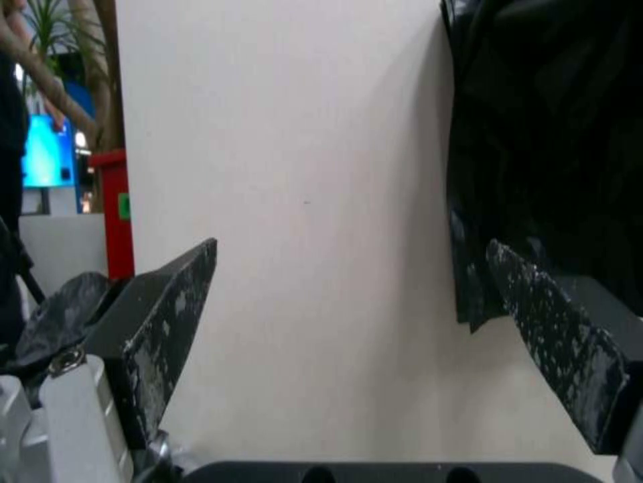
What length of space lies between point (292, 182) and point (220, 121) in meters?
0.126

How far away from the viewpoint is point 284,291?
1.565 feet

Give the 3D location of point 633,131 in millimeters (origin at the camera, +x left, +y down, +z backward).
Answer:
(-326, -85, -337)

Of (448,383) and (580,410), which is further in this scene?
(448,383)

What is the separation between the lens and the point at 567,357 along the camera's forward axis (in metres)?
0.085

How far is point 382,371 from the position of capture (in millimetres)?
466

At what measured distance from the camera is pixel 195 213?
0.489m

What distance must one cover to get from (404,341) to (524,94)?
0.269 metres

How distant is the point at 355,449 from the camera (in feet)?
1.574

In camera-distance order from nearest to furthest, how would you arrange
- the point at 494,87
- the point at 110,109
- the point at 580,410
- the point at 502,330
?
1. the point at 580,410
2. the point at 494,87
3. the point at 502,330
4. the point at 110,109

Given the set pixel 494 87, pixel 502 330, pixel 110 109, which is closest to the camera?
pixel 494 87

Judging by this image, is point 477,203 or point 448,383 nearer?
point 477,203

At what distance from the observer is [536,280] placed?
9.9cm

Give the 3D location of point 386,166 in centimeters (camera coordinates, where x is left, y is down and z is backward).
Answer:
(-8.9, -7.6, -44.4)

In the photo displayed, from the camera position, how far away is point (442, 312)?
1.471 ft

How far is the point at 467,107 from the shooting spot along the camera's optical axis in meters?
0.341

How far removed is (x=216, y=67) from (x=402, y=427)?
0.473 metres

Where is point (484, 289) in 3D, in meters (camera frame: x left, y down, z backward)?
(-0.185, 0.041, -0.368)

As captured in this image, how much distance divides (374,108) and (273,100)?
0.460ft

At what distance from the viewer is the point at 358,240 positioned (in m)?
0.457

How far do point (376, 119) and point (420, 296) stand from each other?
190 millimetres

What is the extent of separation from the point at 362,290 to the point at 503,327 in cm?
19.2

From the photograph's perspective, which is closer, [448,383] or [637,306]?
[637,306]
